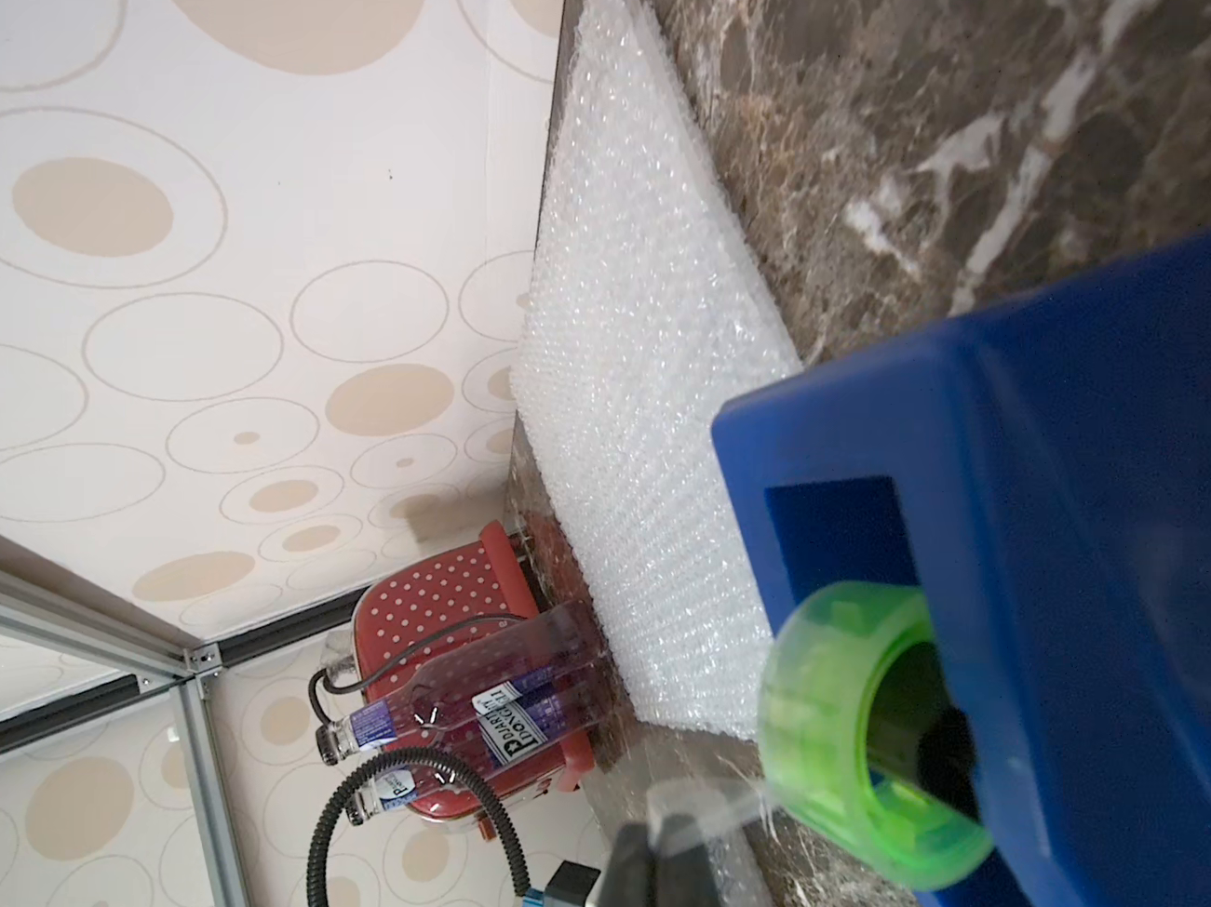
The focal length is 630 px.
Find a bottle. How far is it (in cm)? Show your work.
Position in the image: (533, 652)
Edges: (441, 654), (471, 719)
Size in pixels = sqrt((471 - 441)**2 + (719 - 654)**2) = 72 px
Real size ~ 5.2 cm
Distance from the camera = focal length * real size / size in pixels = 630 * 5.2 / 72 = 45.5 cm
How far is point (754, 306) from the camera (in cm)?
18.8
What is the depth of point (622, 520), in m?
0.362
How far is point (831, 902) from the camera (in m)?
0.280
